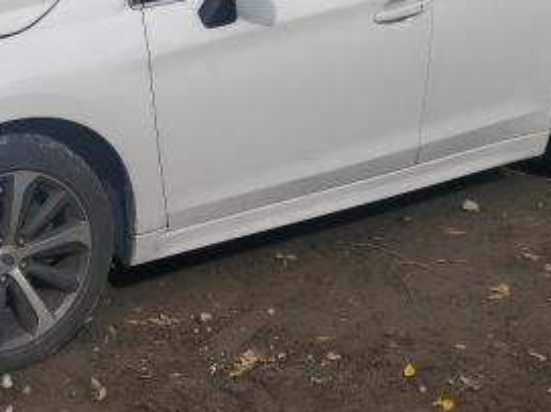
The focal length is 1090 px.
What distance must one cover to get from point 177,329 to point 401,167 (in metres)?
1.16

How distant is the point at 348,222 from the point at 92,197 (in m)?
1.59

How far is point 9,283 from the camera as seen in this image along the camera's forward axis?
327cm

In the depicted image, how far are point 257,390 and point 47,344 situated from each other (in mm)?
663

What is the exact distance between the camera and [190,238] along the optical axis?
3715mm

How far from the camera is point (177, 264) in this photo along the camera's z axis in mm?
4196

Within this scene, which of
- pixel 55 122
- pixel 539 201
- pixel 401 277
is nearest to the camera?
pixel 55 122

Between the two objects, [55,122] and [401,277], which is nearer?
[55,122]

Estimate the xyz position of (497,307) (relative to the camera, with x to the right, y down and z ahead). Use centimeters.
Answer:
(76, 35, 396)

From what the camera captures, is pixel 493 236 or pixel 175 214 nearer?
pixel 175 214

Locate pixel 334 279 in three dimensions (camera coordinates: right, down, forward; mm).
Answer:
(212, 268, 4126)

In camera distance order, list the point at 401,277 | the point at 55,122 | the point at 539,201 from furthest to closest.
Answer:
the point at 539,201 > the point at 401,277 > the point at 55,122

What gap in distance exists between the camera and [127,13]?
3389mm

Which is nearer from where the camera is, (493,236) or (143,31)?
(143,31)

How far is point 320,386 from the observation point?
338 centimetres

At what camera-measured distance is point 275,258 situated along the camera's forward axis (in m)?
4.29

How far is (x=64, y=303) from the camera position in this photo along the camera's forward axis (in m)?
3.43

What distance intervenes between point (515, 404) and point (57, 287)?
1406mm

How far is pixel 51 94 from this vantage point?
3.18m

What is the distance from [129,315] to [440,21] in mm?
1617

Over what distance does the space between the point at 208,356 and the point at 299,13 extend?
121cm

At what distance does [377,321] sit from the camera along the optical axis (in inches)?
150

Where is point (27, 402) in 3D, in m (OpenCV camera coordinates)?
(-0.73, 0.58, 3.20)
